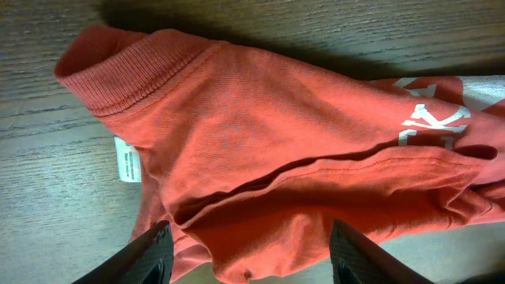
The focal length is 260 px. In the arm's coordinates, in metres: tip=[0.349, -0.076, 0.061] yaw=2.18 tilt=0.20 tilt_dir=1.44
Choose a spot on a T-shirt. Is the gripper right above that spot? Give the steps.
T-shirt: pixel (285, 147)
Going straight down, the gripper lands at: (237, 150)
Gap right in the picture ≈ 0.028 m
Gap up in the picture ≈ -0.004 m
Picture right, in the arm's axes = (cos(yaw), sin(yaw)) = (cos(2.18), sin(2.18)) = (-0.572, 0.820)
Picture up, in the arm's axes = (-sin(yaw), cos(yaw)) = (-0.820, -0.572)
Move = gap right * picture right + gap up * picture up = 0.028 * (-0.572, 0.820) + (-0.004) * (-0.820, -0.572) = (-0.013, 0.025) m
Target = tip + move = (0.349, -0.076) + (-0.013, 0.025) = (0.336, -0.051) m
Length of the move = sqrt((-0.013)^2 + 0.025^2) = 0.028 m
Lined up (within 0.02 m)? 0.028 >= 0.02, so no
